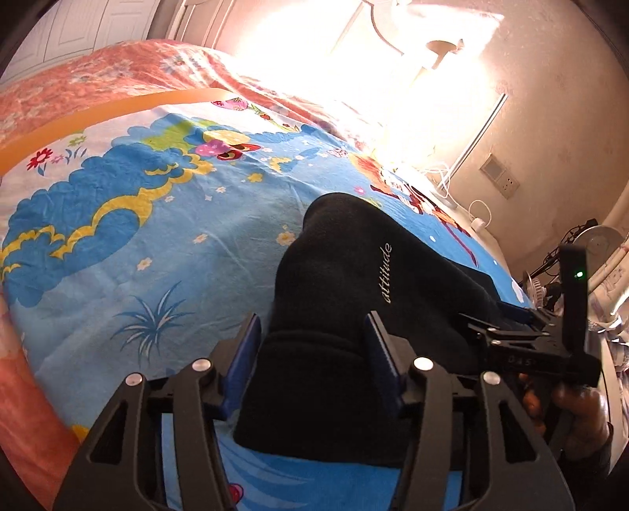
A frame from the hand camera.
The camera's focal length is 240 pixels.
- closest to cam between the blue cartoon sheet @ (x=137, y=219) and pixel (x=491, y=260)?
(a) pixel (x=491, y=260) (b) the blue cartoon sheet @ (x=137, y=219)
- b
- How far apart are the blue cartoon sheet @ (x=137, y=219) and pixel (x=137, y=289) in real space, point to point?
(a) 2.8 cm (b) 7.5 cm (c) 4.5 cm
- b
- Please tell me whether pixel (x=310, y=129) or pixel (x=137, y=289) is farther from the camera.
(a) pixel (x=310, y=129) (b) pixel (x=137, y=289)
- a
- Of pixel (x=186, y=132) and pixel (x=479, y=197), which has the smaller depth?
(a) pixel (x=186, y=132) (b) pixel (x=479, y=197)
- a
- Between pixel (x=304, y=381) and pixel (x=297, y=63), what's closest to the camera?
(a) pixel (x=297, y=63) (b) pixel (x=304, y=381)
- b
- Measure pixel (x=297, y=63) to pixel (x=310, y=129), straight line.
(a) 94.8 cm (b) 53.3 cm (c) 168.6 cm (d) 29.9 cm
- b
